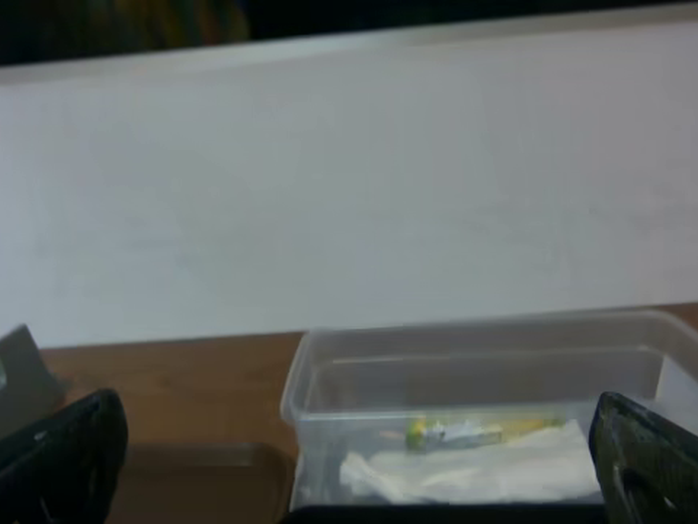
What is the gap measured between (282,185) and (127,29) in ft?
0.891

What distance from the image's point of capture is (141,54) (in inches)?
23.14

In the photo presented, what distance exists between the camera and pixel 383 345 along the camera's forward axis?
1.378 ft

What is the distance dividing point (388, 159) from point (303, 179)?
111 mm

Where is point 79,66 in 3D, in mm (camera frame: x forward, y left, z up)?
(564, 324, 235)

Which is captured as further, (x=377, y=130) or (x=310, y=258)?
(x=310, y=258)

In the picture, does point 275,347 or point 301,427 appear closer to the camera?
point 301,427

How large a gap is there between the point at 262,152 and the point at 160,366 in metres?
0.300

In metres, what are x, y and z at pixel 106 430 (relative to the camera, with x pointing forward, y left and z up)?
(0.090, 0.046, -0.032)

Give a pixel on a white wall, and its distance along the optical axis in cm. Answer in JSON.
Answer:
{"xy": [356, 189], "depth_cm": 60.0}

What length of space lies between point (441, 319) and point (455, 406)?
0.232 metres

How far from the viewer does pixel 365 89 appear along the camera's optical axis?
0.562m

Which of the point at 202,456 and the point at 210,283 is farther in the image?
the point at 210,283

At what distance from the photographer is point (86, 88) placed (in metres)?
0.565

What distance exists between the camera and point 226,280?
64.2 centimetres

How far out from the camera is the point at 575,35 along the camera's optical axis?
540 millimetres

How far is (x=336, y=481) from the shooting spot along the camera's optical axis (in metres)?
0.366

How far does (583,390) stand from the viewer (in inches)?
16.78

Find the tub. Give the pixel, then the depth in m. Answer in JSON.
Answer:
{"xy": [516, 363], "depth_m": 0.422}
